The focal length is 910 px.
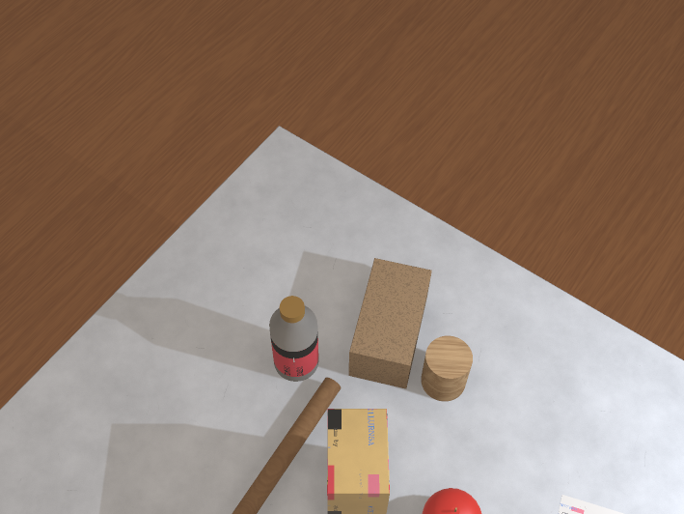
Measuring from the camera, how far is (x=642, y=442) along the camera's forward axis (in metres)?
1.152

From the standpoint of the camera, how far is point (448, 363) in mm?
1128

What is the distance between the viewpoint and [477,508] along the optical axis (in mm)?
1052

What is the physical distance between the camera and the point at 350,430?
99.5 cm

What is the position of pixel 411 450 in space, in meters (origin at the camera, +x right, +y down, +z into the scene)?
(0.087, 0.242, 1.144)

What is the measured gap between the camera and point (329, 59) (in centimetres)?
268.5

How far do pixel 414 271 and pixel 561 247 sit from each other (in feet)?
4.073

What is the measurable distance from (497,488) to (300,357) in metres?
0.289

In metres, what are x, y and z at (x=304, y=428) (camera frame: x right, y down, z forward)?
(-0.047, 0.213, 1.132)

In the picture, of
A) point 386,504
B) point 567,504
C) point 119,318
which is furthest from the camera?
point 119,318

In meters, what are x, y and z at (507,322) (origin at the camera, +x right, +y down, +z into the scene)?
(0.225, 0.088, 1.240)

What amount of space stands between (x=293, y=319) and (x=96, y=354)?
0.306 meters

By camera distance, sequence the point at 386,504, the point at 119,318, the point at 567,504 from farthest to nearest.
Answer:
the point at 119,318 → the point at 567,504 → the point at 386,504

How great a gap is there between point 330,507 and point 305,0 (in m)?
2.107

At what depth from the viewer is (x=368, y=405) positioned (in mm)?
1175

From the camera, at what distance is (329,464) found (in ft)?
3.199

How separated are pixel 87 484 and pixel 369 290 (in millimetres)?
426

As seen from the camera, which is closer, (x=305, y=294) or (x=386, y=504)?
(x=386, y=504)

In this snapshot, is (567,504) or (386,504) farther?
(567,504)

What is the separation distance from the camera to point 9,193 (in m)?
2.421

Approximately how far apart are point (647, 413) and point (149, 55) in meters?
1.965

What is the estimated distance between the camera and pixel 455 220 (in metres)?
2.386
